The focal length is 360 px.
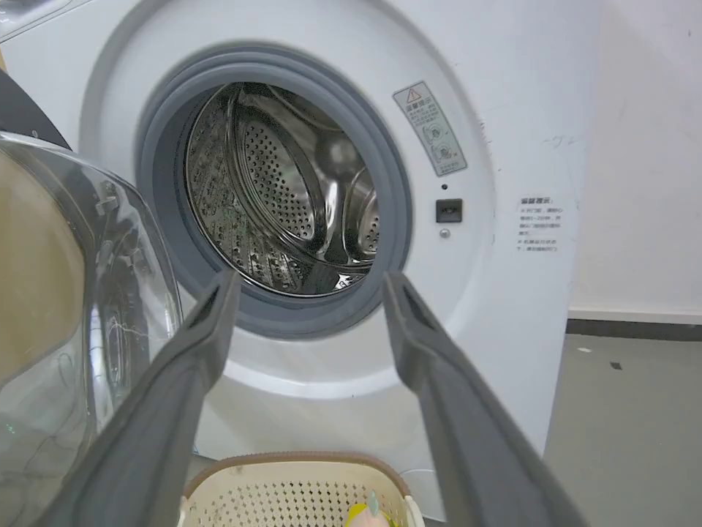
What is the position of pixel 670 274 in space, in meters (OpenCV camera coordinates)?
(0.646, 0.023, 0.788)

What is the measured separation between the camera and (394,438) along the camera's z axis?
46.2 centimetres

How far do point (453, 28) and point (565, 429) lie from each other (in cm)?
69.2

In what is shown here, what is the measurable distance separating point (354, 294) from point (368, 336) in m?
0.06

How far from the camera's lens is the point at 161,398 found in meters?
0.07

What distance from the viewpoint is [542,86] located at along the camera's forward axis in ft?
0.87

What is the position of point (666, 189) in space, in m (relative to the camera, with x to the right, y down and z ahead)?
(0.589, -0.138, 0.726)

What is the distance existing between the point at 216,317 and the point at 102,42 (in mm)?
406

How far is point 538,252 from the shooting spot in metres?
0.32

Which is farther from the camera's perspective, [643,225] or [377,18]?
[643,225]

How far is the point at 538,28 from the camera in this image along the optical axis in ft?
0.82

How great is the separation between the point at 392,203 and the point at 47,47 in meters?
0.42

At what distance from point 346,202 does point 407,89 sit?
464 mm

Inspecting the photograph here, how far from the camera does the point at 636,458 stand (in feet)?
2.02

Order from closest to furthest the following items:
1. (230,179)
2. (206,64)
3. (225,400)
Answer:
(206,64), (225,400), (230,179)

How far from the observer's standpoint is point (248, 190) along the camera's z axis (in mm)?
758

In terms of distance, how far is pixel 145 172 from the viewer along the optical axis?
0.40m

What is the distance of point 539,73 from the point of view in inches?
10.27

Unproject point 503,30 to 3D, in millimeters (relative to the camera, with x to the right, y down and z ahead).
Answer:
(104, -160, 255)

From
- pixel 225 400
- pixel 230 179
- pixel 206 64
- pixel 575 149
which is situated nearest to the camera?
pixel 575 149

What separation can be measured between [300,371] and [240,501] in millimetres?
228

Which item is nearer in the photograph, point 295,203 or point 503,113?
point 503,113

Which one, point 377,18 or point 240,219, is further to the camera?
point 240,219
